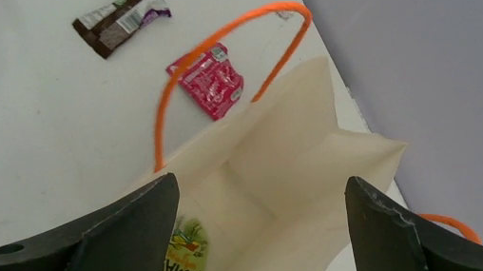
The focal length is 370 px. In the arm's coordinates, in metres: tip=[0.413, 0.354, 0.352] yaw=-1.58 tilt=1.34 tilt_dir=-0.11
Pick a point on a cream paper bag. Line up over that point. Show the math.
Cream paper bag: pixel (290, 135)
Spot straight below the gripper: (157, 266)
Offset right in the image ≈ 0.073 m
Offset up in the image ≈ 0.091 m
Image right, in the arm's axes = (cos(yaw), sin(yaw)) = (cos(-1.58), sin(-1.58)) = (-0.009, -1.000)
Image up, in the arm's axes = (-sin(yaw), cos(yaw)) = (1.000, -0.009)
Move = offset right × image right + offset up × image up = 0.073 × (-0.009, -1.000) + 0.091 × (1.000, -0.009) = (0.090, -0.074) m
Goal = tip + move = (0.413, 0.354) + (0.090, -0.074) = (0.503, 0.280) m
Length of the move = √(0.090² + (-0.074)²) = 0.117 m
Already lined up (within 0.02 m)? 0.117 ≥ 0.02, so no
